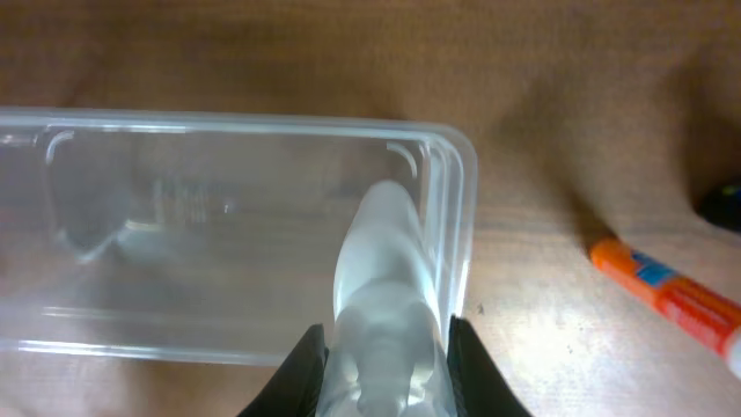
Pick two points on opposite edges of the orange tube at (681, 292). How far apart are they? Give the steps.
Actual size: about 2.6 cm
Opposite edges: (663, 315), (692, 279)
Size in the image = sqrt((692 - 663)^2 + (315 - 279)^2) = 46 px
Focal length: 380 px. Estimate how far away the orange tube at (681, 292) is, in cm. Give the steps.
Depth = focal length * actual size / size in the image = 380 * 2.6 / 46 = 21.5 cm
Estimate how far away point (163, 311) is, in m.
0.315
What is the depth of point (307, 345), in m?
0.076
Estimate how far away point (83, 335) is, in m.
0.324
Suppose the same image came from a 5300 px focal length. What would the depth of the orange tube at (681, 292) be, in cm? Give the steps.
Depth = focal length * actual size / size in the image = 5300 * 2.6 / 46 = 299.6 cm
